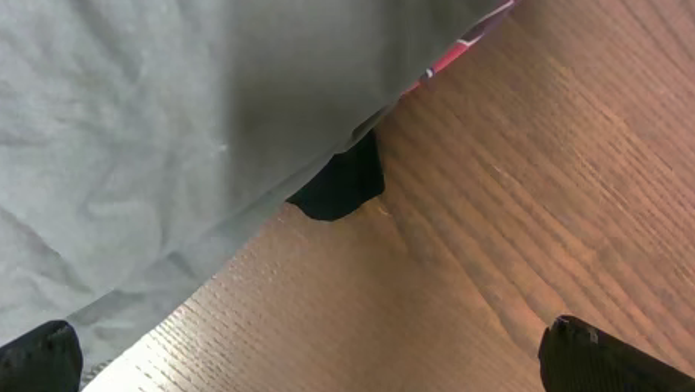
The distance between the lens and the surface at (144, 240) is 0.203m.
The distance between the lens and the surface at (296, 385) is 0.256m.
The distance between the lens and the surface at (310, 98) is 0.215m.
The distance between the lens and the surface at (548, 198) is 0.286m.
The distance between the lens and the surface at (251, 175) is 0.211m.
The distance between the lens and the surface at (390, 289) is 0.266m.
